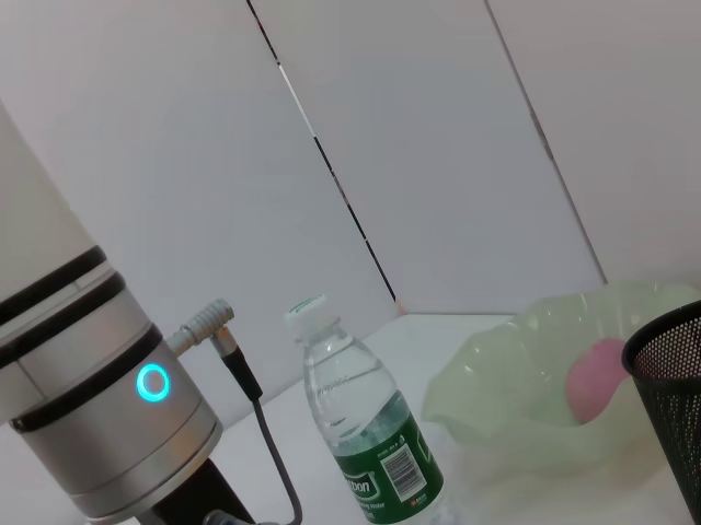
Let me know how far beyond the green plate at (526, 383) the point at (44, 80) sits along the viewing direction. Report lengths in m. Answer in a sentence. How much farther the point at (44, 80) is than the green plate at (526, 383) from the camera: 0.23 m.
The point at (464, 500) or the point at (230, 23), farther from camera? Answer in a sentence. Checking the point at (464, 500) against the point at (230, 23), the farther from the camera turns out to be the point at (230, 23).
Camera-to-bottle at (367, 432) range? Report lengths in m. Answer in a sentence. The bottle at (367, 432) appears at a camera distance of 0.42 m.
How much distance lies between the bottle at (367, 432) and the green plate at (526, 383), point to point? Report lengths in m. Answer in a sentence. The real-world distance between the bottle at (367, 432) and the green plate at (526, 383) is approximately 0.19 m.
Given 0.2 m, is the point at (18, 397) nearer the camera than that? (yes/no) No
